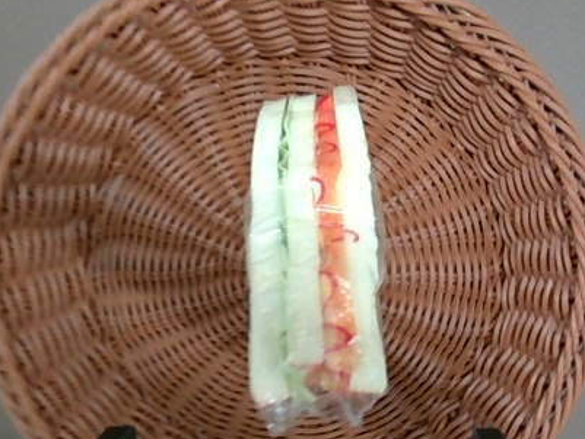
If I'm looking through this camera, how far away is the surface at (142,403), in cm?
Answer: 31.0
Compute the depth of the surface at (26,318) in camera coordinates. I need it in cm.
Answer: 28.5
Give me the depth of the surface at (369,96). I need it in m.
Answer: 0.291
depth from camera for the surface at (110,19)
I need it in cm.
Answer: 25.6
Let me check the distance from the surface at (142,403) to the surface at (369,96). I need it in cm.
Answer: 20.3
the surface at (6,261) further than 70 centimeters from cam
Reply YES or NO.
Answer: NO
